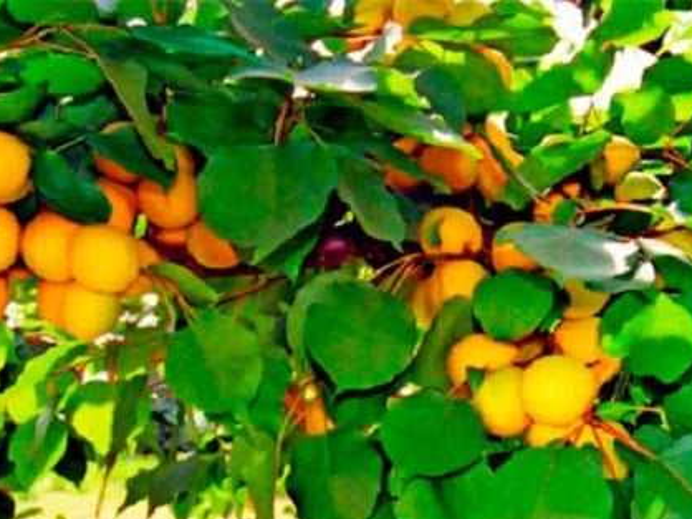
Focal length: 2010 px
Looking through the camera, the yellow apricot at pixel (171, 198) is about 1.065 meters away.
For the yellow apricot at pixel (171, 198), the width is 0.042 meters.
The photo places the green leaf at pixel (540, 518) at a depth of 0.993 meters.
